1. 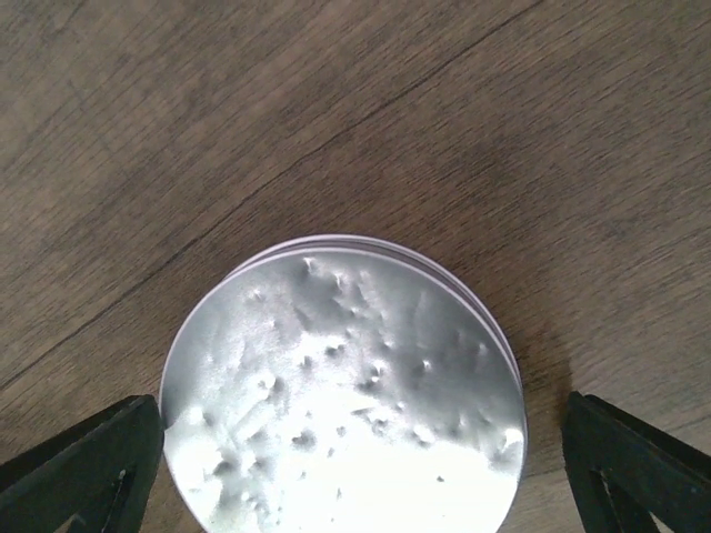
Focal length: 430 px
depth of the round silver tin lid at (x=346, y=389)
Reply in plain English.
The depth is 8.3 cm.
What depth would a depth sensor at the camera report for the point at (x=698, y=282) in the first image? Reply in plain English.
Its depth is about 9.2 cm.
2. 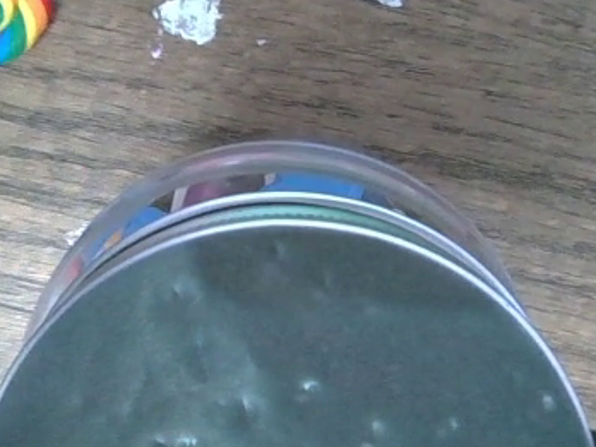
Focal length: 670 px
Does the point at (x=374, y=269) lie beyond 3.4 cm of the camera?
yep
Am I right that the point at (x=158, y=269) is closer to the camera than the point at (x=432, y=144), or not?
yep
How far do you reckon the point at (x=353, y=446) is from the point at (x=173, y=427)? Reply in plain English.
Straight line: 2.2 cm.
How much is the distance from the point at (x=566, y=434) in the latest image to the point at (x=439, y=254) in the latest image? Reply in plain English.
approx 2.7 cm
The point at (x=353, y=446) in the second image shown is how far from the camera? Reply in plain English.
It's roughly 8.0 cm from the lens.
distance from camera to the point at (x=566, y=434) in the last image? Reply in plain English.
It's about 8.2 cm away.
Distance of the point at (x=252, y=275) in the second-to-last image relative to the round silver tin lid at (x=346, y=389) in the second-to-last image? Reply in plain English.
They're about 2.8 cm apart.
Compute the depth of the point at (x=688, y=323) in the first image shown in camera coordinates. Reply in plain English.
9.4 cm or so.
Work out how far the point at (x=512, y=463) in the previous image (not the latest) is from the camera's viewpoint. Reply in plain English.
Depth: 8.2 cm.
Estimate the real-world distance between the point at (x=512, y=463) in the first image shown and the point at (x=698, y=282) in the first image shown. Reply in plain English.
The distance is about 5.7 cm.
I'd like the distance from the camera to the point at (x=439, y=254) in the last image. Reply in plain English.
It's 8.0 cm away.
